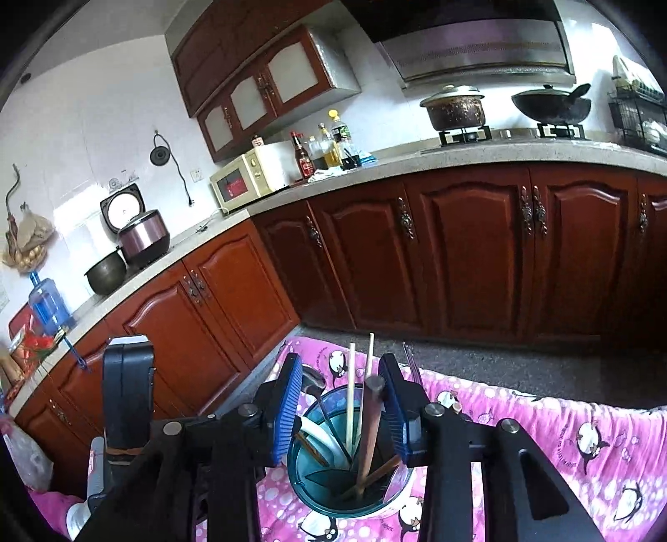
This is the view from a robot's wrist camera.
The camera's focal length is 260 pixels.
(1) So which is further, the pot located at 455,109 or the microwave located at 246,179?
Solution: the microwave
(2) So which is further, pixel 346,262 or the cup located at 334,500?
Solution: pixel 346,262
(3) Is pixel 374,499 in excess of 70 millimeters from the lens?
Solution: yes
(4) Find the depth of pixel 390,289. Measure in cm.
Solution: around 102.0 centimeters
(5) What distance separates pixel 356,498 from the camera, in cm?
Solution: around 17.5 centimeters
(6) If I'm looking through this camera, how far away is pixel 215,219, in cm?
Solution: around 144.7 centimeters
